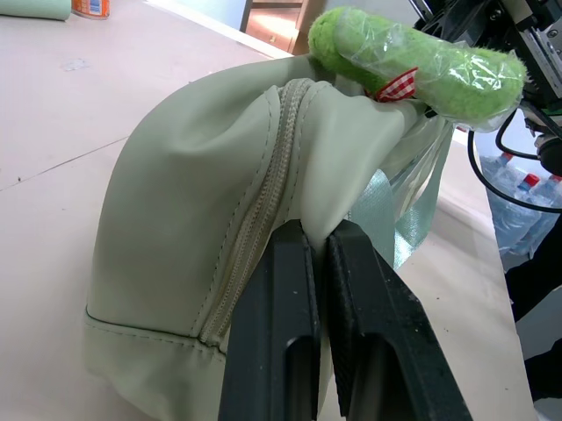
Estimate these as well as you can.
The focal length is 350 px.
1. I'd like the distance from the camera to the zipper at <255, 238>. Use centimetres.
10.1
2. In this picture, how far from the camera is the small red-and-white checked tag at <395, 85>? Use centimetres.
10.7
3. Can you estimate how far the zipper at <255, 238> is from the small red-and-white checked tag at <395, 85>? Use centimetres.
6.4
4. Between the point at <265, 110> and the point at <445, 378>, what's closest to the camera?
point at <445, 378>
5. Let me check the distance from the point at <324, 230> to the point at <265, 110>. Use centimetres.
4.1
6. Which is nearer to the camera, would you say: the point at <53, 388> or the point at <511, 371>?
point at <53, 388>
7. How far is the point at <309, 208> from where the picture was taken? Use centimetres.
8.6
